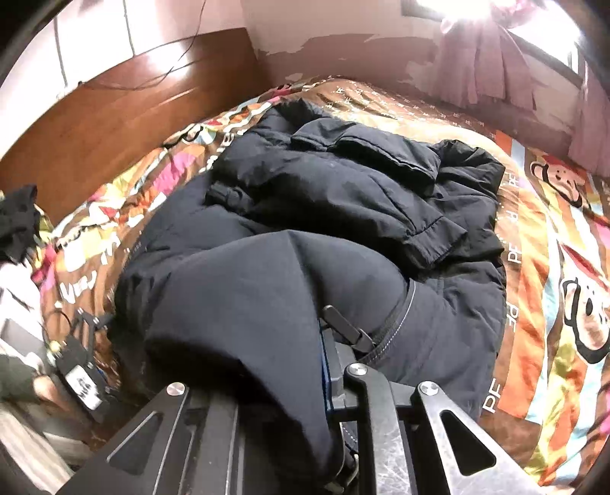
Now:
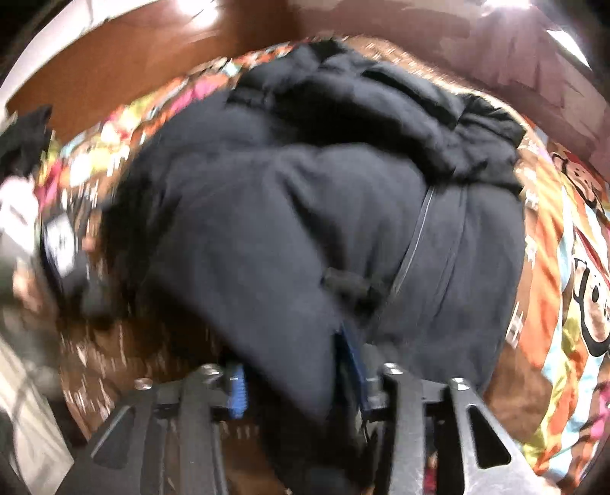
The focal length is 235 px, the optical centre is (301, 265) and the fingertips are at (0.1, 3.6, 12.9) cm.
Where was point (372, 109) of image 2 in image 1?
[349, 210]
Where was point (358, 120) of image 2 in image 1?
[336, 221]
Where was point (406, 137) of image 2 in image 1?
[384, 237]
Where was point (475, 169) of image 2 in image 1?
[454, 245]
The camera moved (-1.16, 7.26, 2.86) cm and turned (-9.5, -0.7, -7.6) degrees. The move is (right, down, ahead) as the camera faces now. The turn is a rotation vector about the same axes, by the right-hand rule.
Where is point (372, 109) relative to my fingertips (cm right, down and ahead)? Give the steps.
In image 1: (349, 210)
Lens distortion: too large to triangulate
Depth by eye ≈ 19.3 cm
Right of the camera ≈ 7.3 cm
Down from the camera ≈ -16.0 cm
From the fingertips = (right, down, depth) - fingertips = (7.3, -16.0, 19.3) - (0.1, 3.6, 12.9) = (7.2, -19.6, 6.4) cm
If I closed now, would that point be between the fingertips? no
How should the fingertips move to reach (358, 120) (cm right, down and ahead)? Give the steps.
In image 1: (336, 221)
Lens distortion: too large to triangulate
Depth by eye ≈ 20.7 cm
Right of the camera ≈ 6.0 cm
Down from the camera ≈ -15.3 cm
From the fingertips = (right, down, depth) - fingertips = (6.0, -15.3, 20.7) - (0.1, 3.6, 12.9) = (5.9, -18.9, 7.8) cm
If I closed now, would that point be between the fingertips? no
